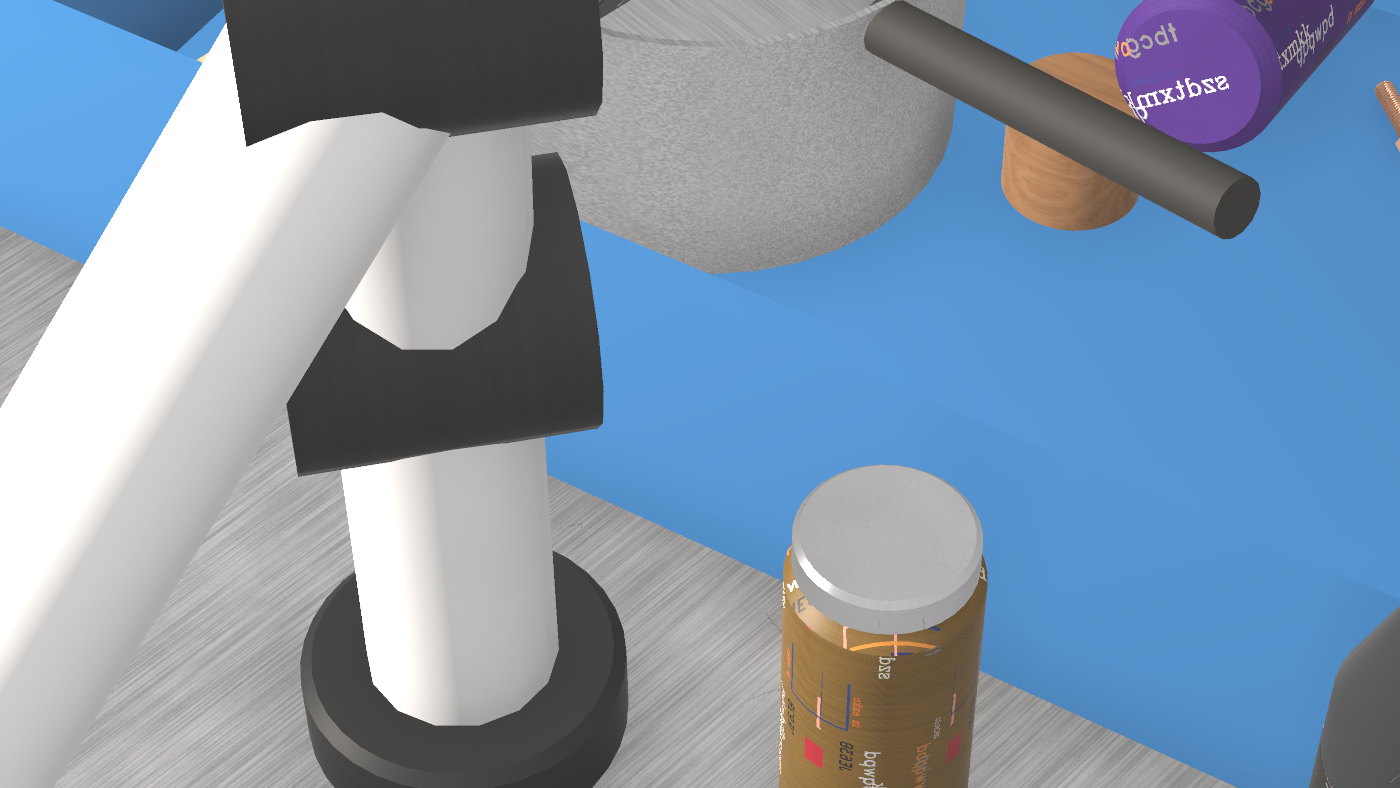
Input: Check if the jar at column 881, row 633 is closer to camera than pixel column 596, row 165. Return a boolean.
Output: true
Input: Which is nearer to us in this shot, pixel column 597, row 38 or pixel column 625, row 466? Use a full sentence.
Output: Of pixel column 597, row 38 and pixel column 625, row 466, the shallower in depth is pixel column 597, row 38.
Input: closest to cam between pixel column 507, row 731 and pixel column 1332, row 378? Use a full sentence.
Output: Pixel column 507, row 731 and pixel column 1332, row 378 differ in depth, and the closer of them is pixel column 507, row 731.
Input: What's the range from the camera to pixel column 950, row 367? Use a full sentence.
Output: Pixel column 950, row 367 has a depth from the camera of 43.9 in.
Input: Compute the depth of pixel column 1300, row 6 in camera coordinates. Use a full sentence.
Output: From where the picture was taken, pixel column 1300, row 6 is about 44.1 in away.
